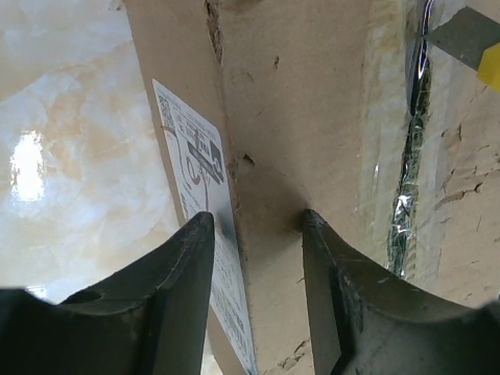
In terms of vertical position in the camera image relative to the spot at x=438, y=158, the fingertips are further down.
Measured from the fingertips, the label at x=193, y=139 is 0.037 m away.
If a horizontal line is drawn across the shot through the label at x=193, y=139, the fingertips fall below it.
